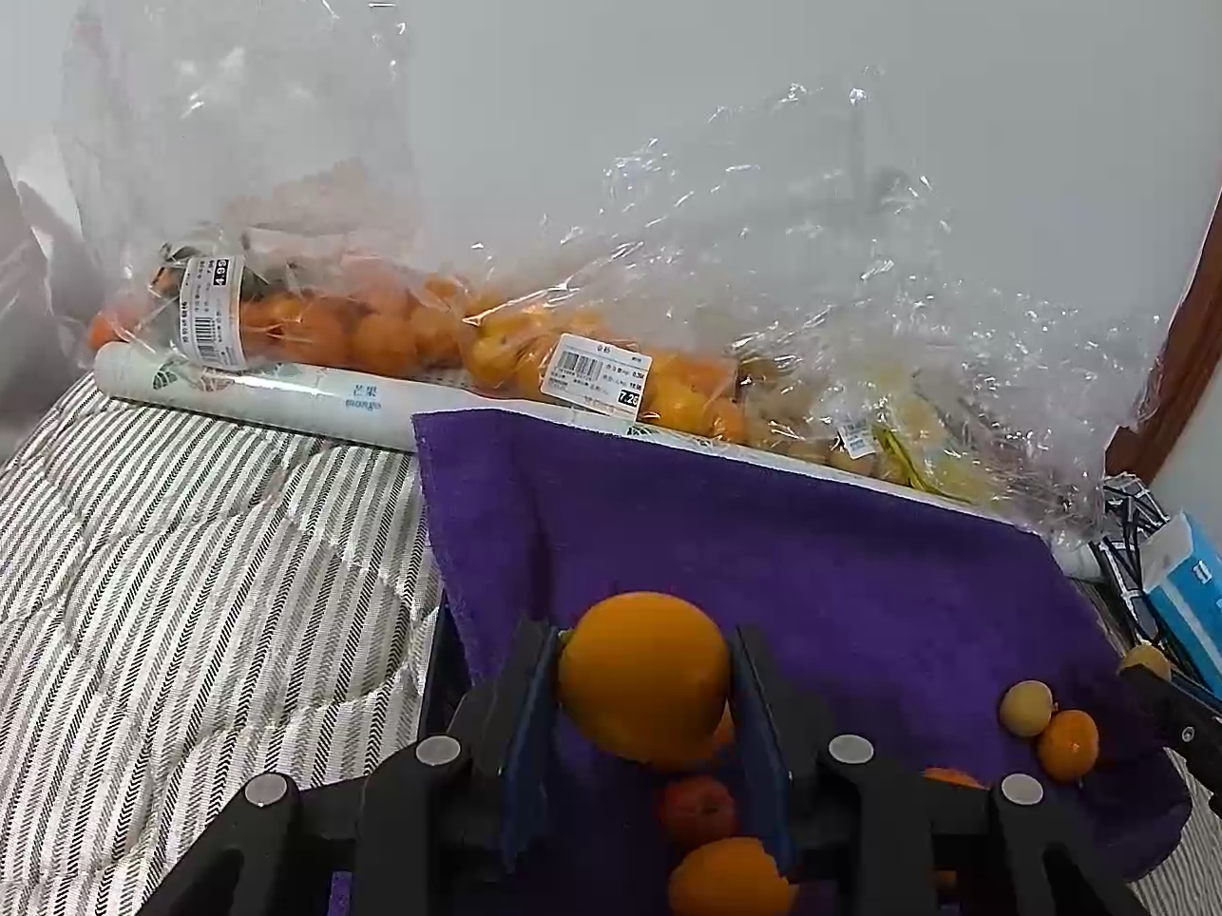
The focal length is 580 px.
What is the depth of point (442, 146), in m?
0.31
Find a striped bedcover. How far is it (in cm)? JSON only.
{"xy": [168, 604], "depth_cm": 15.9}
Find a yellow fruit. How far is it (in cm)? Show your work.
Pixel: (643, 673)
Opposite edges: (559, 659), (726, 693)
Size in pixels = sqrt((726 - 559)^2 + (693 - 659)^2) = 170 px
True size: about 3.3 cm
Distance from the camera = focal length * true size / size in pixels = 580 * 3.3 / 170 = 11.3 cm
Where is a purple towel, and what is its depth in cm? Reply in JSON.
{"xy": [907, 613], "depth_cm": 26.6}
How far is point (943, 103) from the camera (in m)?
0.31
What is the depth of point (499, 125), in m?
0.31
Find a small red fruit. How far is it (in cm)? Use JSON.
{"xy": [696, 811], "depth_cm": 14.5}
